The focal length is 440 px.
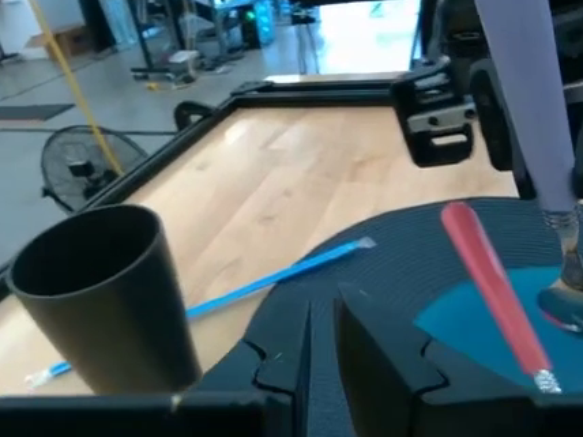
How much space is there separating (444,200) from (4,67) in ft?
24.321

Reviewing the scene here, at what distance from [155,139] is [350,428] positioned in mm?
3169

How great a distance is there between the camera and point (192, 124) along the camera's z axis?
0.688m

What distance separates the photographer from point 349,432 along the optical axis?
248 mm

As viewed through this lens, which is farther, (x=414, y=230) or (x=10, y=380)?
(x=414, y=230)

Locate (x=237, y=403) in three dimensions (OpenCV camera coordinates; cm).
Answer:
(-0.4, 1.5, 3.5)

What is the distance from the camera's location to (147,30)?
16.560ft

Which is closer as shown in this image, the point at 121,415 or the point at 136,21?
the point at 121,415

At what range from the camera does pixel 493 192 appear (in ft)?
1.433

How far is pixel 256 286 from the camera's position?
1.182 feet

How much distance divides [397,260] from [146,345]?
21.7 centimetres

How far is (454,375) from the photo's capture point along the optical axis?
63mm

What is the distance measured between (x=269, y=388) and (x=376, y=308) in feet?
0.123

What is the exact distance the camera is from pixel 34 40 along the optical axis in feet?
20.223

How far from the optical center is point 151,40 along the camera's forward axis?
519.2cm

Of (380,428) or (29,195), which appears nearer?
(380,428)

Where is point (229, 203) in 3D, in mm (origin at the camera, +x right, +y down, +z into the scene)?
(-70, -17, 495)

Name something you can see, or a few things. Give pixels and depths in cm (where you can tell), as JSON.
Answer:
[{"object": "red-handled utensil", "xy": [493, 296]}, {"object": "lavender handle", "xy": [530, 81], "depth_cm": 13.9}]
